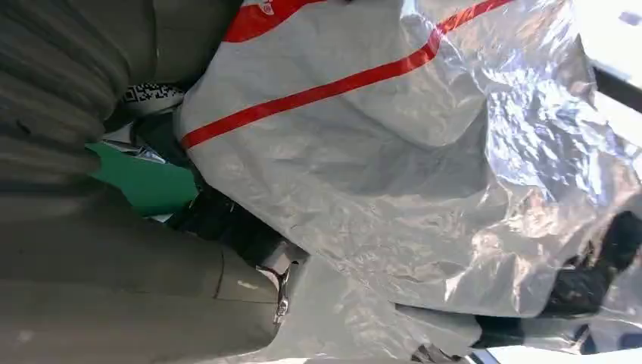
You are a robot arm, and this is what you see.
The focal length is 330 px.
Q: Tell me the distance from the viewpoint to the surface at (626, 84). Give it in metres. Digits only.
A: 1.74
